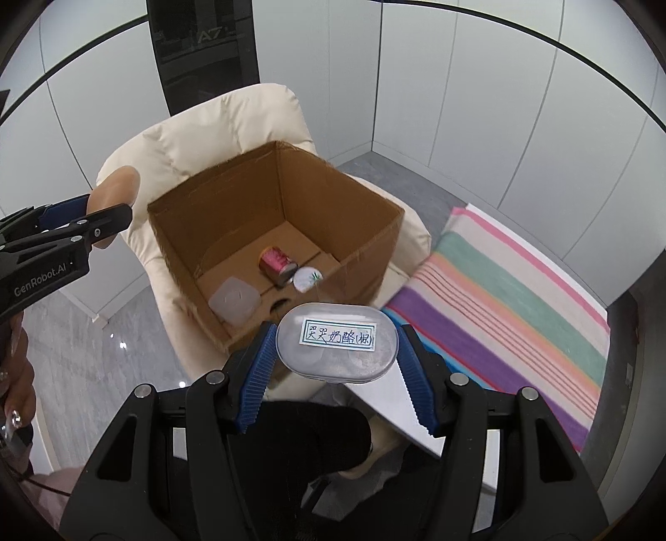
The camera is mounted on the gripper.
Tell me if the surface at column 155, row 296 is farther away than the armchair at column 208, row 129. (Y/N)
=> N
